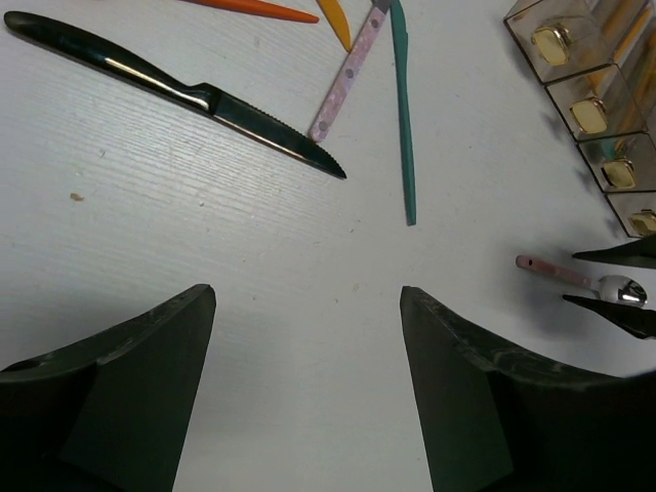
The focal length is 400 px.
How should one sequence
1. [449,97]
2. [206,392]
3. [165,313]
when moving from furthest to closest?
[449,97] → [206,392] → [165,313]

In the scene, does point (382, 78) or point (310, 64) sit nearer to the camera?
point (310, 64)

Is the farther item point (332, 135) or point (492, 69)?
point (492, 69)

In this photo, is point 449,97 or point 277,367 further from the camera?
point 449,97

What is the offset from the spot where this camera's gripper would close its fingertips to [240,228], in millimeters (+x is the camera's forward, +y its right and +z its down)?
(125, -49, -32)

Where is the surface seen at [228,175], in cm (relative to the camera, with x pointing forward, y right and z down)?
(26.8, -6.1, -4.9)

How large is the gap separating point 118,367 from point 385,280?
0.876 ft

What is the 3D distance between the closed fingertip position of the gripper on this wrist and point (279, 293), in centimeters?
14.4

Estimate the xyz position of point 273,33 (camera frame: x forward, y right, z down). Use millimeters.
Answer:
(275, -32, -149)

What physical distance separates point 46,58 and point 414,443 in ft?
1.28

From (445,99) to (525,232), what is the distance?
16.1 cm

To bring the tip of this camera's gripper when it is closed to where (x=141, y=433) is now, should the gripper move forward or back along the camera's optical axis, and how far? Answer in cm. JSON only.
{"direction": "back", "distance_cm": 5.7}

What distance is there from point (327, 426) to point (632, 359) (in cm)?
44.8

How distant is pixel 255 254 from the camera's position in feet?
0.92

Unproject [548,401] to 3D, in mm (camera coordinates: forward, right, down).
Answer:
(53, 31, 20)

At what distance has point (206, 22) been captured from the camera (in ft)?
0.84

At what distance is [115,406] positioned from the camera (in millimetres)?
81

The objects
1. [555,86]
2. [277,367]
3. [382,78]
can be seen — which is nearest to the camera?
[277,367]

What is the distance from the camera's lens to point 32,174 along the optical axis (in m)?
0.22

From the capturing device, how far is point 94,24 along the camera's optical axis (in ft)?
0.75

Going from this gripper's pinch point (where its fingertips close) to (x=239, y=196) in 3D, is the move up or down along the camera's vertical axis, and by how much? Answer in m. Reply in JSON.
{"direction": "up", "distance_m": 0.053}

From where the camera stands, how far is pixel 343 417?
0.32 m

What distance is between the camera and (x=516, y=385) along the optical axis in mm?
63

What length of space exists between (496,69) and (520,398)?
389 millimetres

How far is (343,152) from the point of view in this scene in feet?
1.00

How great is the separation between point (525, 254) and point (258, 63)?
12.36 inches

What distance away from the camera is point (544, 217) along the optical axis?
417mm
